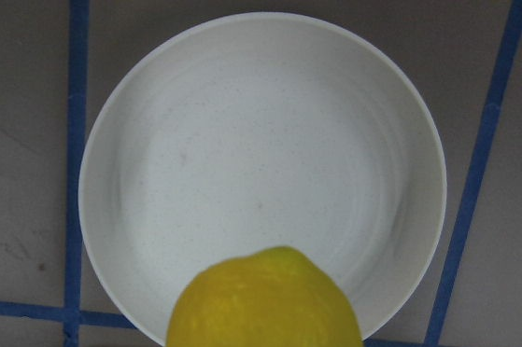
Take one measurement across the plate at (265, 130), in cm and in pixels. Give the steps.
True size ≈ 19.3 cm
Edge pixels: (80, 183), (445, 170)
Apparent size = √((445 - 80)² + (183 - 170)²) = 365 px
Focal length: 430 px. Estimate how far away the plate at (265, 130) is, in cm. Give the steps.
Depth = focal length · true size / apparent size = 430 · 19.3 / 365 = 22.7 cm
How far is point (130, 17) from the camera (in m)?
0.229
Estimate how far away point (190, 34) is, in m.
0.208
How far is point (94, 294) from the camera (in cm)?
27.6
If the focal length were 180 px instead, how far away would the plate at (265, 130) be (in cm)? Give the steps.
Depth = focal length · true size / apparent size = 180 · 19.3 / 365 = 9.5 cm
